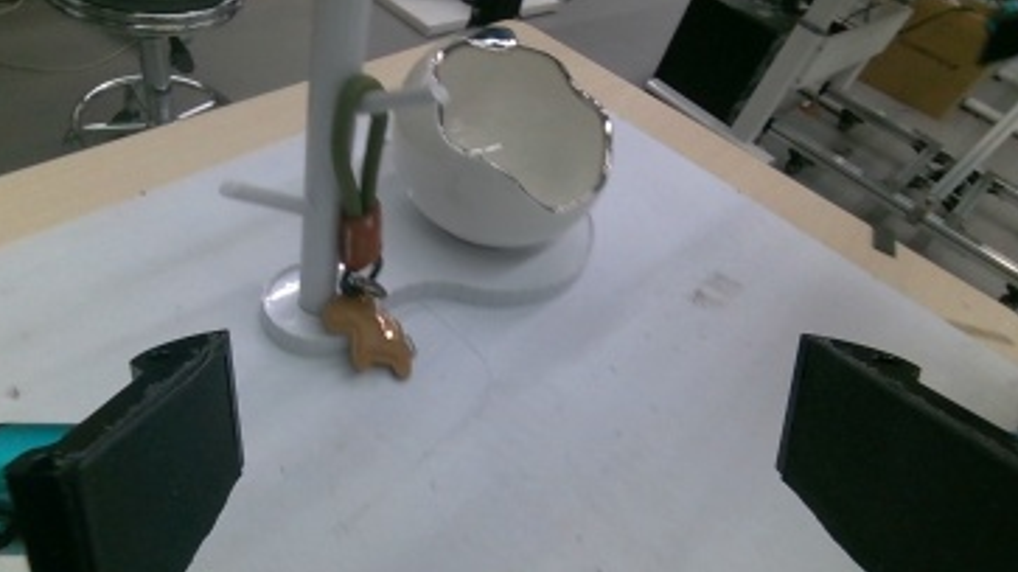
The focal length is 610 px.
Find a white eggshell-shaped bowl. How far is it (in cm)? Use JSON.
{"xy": [509, 110], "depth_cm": 40.0}
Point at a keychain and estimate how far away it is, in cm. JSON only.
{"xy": [354, 318], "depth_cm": 31.9}
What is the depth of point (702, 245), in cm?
46.7
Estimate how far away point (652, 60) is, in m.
2.291
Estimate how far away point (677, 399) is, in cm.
36.2
